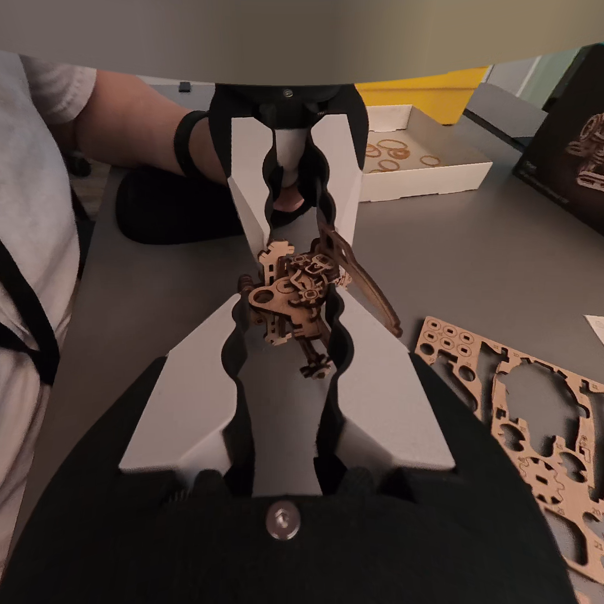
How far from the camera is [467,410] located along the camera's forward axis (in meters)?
0.07

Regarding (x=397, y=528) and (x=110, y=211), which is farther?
(x=110, y=211)

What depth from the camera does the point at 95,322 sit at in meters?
0.21

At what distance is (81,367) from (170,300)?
7.5 cm

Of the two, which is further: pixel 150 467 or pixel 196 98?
pixel 196 98

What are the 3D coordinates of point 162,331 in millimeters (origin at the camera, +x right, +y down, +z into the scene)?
(-102, 23, 207)

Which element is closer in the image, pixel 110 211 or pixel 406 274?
pixel 406 274

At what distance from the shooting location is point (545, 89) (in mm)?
2803

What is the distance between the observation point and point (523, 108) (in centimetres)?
60.5

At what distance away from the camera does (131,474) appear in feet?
0.19

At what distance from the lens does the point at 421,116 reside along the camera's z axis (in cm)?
45.3

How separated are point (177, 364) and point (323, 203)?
0.13m

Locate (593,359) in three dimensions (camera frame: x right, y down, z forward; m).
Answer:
(0.219, 0.045, 0.228)

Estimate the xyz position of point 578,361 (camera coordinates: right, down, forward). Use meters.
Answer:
(0.206, 0.046, 0.225)

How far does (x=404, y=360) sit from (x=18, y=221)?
21.7 centimetres

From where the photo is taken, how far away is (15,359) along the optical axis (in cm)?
15.0

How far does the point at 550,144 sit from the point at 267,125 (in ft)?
1.22

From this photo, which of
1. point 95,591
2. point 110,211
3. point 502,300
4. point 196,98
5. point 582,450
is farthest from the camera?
point 196,98

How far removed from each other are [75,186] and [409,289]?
181.7cm

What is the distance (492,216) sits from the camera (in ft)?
1.14

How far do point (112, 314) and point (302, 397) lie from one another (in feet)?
0.51

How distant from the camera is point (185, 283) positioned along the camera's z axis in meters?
0.24

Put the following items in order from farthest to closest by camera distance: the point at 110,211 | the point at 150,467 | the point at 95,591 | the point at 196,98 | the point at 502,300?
the point at 196,98
the point at 110,211
the point at 502,300
the point at 150,467
the point at 95,591
